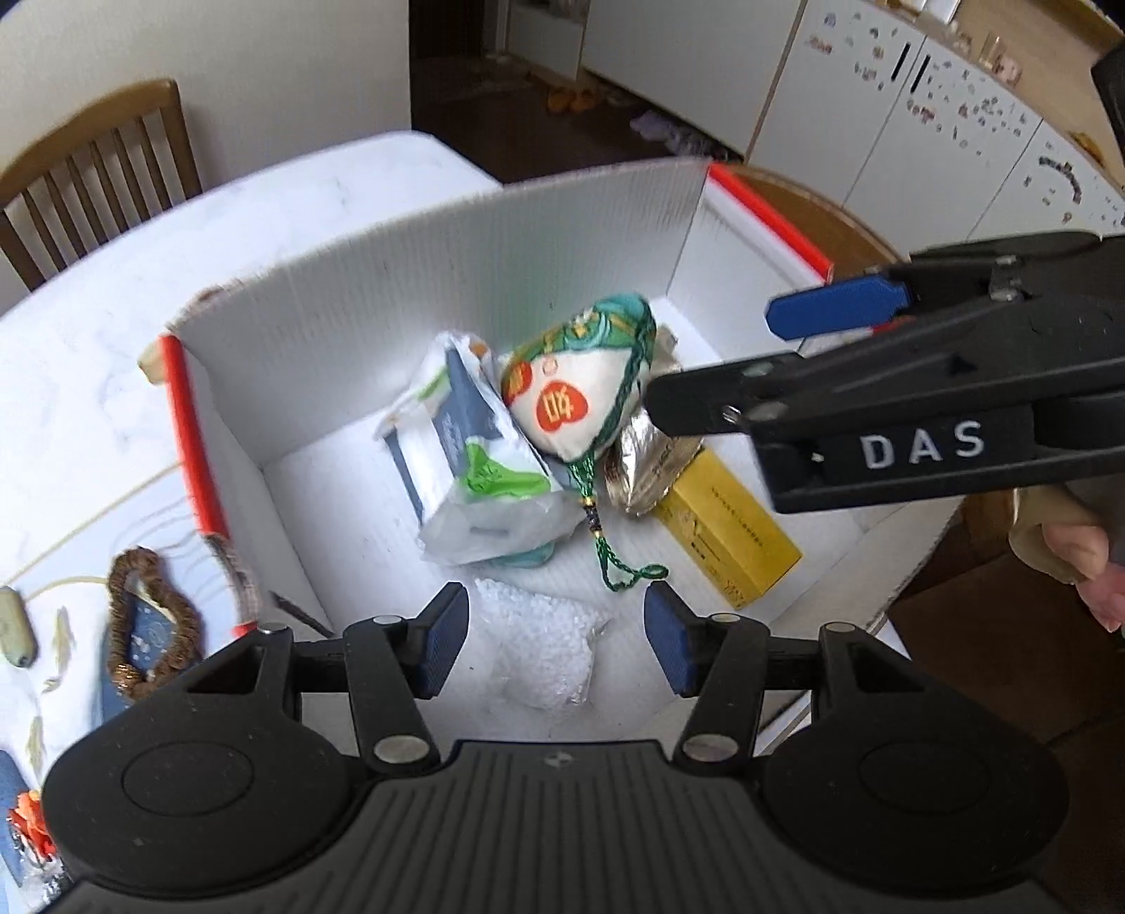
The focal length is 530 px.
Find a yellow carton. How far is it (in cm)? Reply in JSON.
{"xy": [732, 538], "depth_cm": 22.5}
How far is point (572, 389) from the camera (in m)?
0.20
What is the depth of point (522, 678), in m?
0.20
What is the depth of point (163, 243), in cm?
32.6
